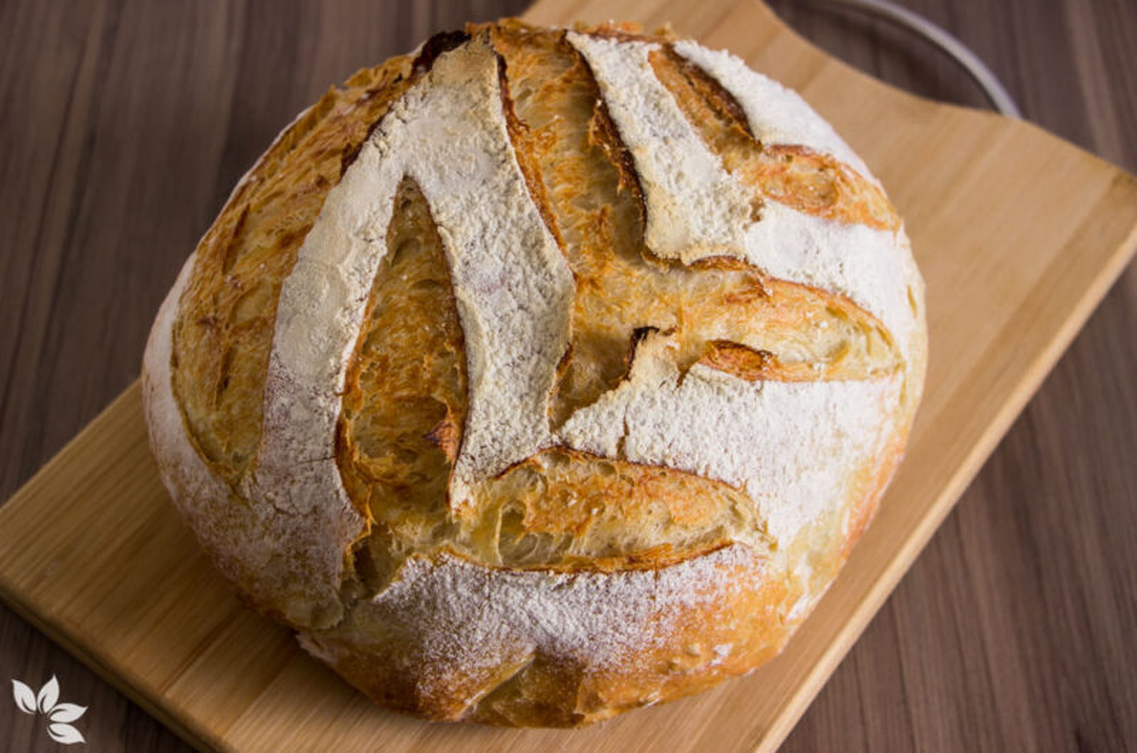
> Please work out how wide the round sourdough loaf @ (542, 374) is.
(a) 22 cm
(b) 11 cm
a
